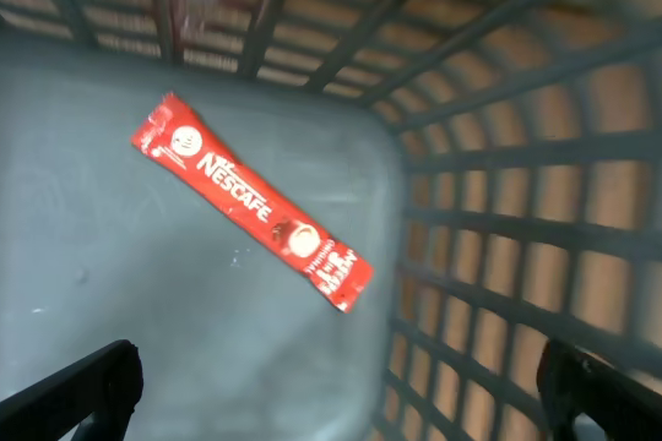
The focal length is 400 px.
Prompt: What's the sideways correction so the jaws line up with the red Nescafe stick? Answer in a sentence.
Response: That's 1.9 inches to the left.

